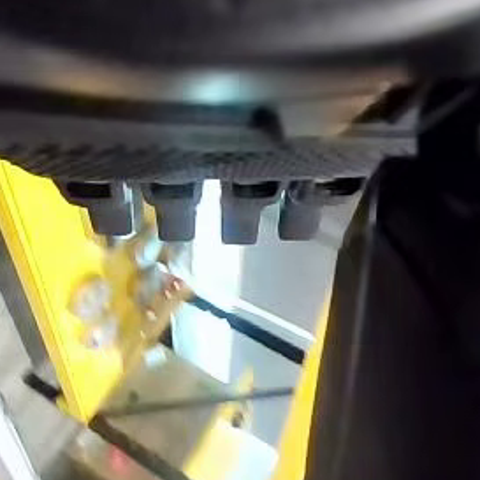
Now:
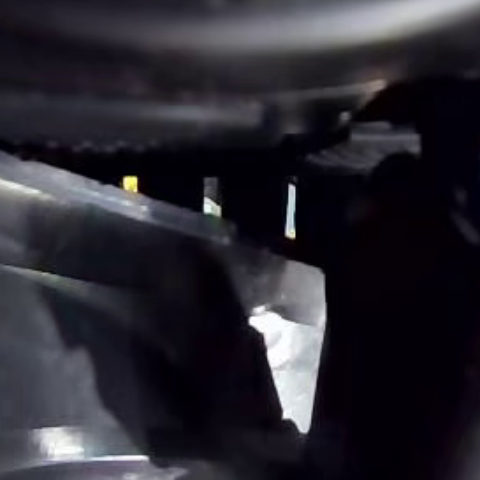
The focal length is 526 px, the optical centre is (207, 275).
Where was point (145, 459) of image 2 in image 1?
out of view
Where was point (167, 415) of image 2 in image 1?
out of view
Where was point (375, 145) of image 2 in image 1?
on the gripper
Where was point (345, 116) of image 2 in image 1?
on the gripper
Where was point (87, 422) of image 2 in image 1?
out of view
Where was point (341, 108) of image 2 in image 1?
on the gripper
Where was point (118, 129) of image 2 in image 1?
on the gripper
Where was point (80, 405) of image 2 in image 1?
out of view
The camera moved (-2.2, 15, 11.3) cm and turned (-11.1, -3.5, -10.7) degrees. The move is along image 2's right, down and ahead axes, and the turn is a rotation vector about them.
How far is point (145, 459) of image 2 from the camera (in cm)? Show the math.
Same point in image 1: out of view, so can't triangulate
Estimated depth ~ 9.2 cm
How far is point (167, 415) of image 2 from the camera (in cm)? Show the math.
Same point in image 1: out of view, so can't triangulate
Estimated depth ~ 9.4 cm
